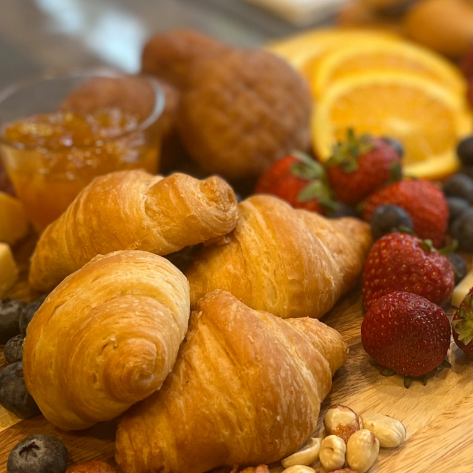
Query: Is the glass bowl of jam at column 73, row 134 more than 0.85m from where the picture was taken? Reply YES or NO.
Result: NO.
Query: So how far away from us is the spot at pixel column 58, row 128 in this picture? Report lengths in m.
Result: Roughly 0.454m from the viewpoint.
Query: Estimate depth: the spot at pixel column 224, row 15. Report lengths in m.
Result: The depth is 0.645m.
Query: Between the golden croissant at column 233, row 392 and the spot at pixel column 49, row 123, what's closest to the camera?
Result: Looks like the golden croissant at column 233, row 392.
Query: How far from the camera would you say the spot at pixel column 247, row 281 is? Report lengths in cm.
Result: 38.2cm, roughly.
